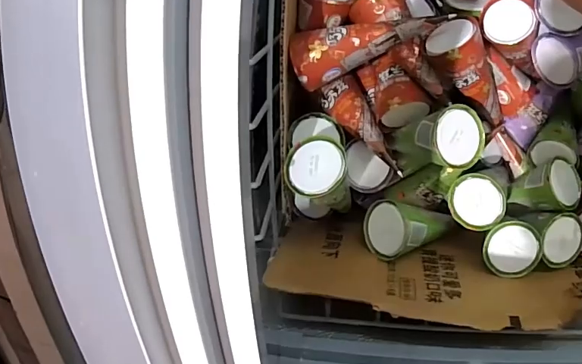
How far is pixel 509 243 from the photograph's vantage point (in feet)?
1.39

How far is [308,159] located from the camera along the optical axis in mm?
433

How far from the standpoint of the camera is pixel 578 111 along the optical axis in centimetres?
47.9

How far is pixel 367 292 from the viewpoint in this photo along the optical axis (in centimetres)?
40.0

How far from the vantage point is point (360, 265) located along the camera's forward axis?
17.40 inches

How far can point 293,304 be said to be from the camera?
0.43m

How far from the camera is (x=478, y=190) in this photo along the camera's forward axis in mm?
435

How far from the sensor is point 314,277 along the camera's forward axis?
415 millimetres

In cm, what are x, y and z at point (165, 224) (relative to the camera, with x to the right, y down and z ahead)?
(-4.2, 1.3, 14.9)

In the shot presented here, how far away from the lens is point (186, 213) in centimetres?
14.4
